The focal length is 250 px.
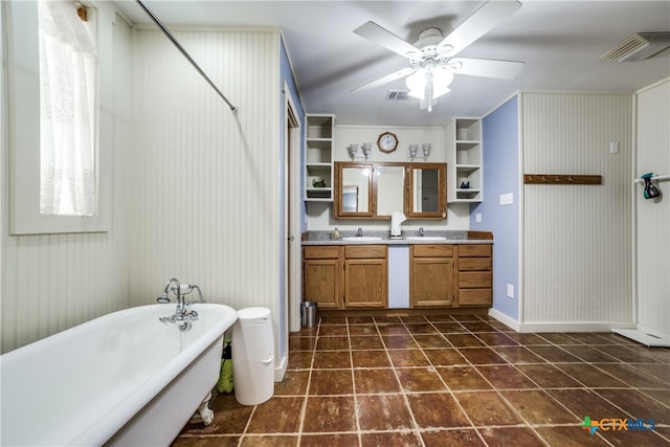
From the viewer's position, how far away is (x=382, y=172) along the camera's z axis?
11.2 ft

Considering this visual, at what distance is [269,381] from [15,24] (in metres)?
2.12

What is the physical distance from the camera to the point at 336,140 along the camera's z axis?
3494 millimetres

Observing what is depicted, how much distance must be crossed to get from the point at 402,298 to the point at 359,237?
0.95m

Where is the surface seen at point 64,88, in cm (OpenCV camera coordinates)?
(-139, -69, 130)

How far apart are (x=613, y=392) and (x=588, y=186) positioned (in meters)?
1.91

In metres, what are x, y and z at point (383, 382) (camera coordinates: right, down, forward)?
(0.33, 1.08, 1.72)

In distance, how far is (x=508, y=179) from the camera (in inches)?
107

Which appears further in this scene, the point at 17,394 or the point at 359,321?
the point at 359,321

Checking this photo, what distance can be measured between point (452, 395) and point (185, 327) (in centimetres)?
168

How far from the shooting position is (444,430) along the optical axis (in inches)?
51.8

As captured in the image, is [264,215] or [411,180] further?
[411,180]

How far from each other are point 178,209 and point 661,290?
4.23 metres

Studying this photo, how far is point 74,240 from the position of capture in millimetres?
1382

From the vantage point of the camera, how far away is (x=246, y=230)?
1.75 metres

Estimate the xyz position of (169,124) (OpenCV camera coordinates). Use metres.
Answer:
(-1.14, -0.68, 1.74)

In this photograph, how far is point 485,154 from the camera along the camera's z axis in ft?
10.4

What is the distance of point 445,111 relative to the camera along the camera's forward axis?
10.0ft

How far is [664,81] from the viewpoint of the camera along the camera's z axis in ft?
7.68

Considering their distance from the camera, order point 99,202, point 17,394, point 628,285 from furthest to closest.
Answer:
point 628,285, point 99,202, point 17,394

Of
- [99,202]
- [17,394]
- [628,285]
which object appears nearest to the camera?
[17,394]

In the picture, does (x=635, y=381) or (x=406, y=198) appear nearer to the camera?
(x=635, y=381)

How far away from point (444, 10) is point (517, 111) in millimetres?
1586
